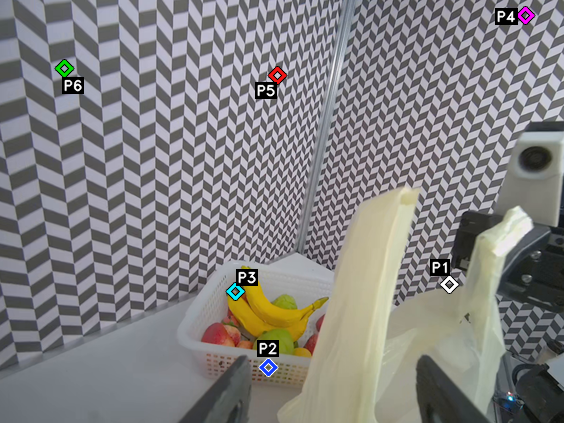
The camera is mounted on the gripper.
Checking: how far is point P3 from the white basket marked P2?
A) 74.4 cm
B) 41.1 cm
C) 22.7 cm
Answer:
C
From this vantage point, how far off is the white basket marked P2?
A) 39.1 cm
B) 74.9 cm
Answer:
A
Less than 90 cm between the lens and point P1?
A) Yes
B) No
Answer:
A
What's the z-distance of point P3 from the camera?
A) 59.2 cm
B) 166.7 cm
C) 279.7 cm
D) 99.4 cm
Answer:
A
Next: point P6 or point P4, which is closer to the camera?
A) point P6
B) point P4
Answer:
A
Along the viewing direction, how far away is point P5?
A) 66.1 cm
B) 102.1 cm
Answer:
A
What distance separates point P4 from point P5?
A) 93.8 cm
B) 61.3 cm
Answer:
B
